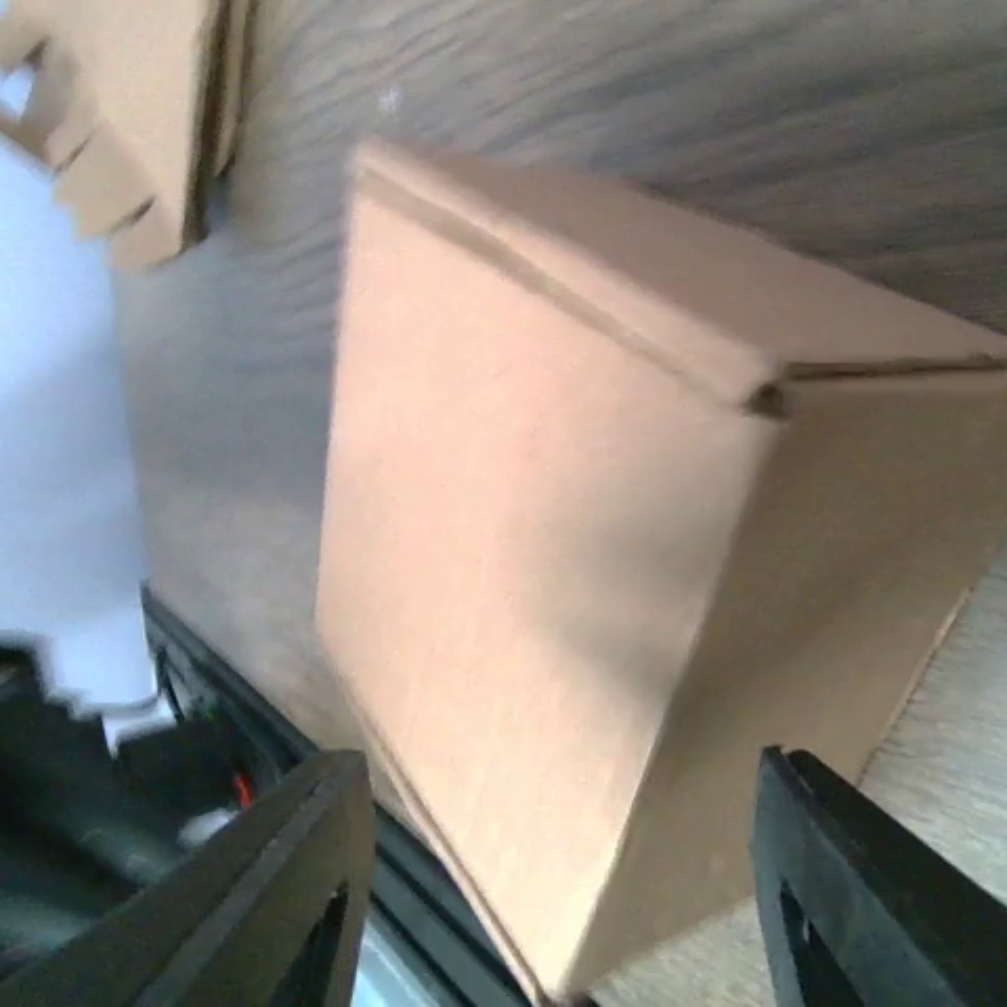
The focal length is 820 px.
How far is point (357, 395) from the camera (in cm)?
15.3
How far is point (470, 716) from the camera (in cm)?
13.3
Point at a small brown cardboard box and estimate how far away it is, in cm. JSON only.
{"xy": [672, 491], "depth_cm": 8.8}
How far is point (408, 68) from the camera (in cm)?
24.2
